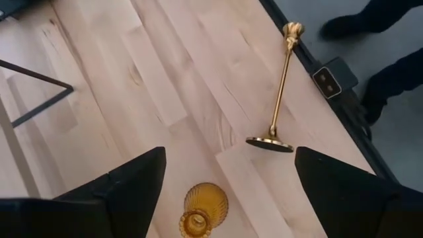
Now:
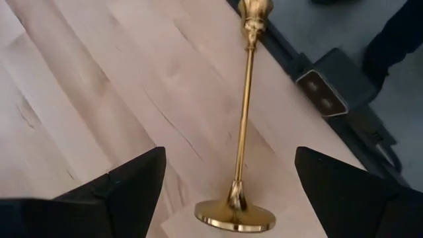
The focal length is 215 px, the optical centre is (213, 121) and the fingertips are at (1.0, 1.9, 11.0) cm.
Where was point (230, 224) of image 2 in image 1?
[269, 140]
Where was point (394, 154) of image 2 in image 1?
[369, 129]
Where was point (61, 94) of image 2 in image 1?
[160, 65]
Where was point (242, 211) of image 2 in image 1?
[274, 137]
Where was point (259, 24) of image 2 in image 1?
[295, 39]
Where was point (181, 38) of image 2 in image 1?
[243, 41]
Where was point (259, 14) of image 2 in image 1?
[296, 34]
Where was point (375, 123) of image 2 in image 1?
[357, 103]
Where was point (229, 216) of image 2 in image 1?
[268, 137]
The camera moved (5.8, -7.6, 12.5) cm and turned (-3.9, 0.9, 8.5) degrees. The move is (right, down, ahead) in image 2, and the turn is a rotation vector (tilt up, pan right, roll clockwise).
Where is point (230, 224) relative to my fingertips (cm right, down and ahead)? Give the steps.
Match in image 1: (269, 140)
Lens distortion: small
Without the rotation = (269, 140) rotated by (3.9, -0.9, -8.5) degrees = (266, 117)
Disparity in y = 117 - 224 = -107 px
Pixels from centre = 117 - 121 = -4 px
Depth = (focal length * move down - pixels from centre * move ahead) / disparity = (215 * (-7.6) - (-4) * 12.5) / (-107) = (-1634 - (-50)) / (-107) = -1584 / (-107) = 14.8 cm
Right of the camera = (x - centre x) * depth / focal length = (230 - 213) * 14.8 / 215 = 1.2 cm
Down from the camera = (y - centre y) * depth / focal length = (224 - 121) * 14.8 / 215 = 7.1 cm
From the fingertips = (right, down, depth) - fingertips = (1.2, 7.1, 14.8) - (1.0, 1.9, 11.0) = (0.2, 5.2, 3.8) cm
Between the fingers? no
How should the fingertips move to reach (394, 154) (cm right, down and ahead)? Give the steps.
Match in image 1: (369, 129)
Lens distortion: small
Without the rotation = (369, 129) rotated by (3.9, -0.9, -8.5) degrees = (363, 92)
Disparity in y = 92 - 154 = -62 px
Pixels from centre = 92 - 121 = -29 px
Depth = (focal length * move down - pixels from centre * move ahead) / disparity = (215 * (-7.6) - (-29) * 12.5) / (-62) = (-1634 - (-362.5)) / (-62) = -1271.5 / (-62) = 20.5 cm
Right of the camera ~ 17.5 cm
Down from the camera ~ 3.2 cm
From the fingertips = (right, down, depth) - fingertips = (17.5, 3.2, 20.5) - (1.0, 1.9, 11.0) = (16.5, 1.3, 9.5) cm
Between the fingers? no
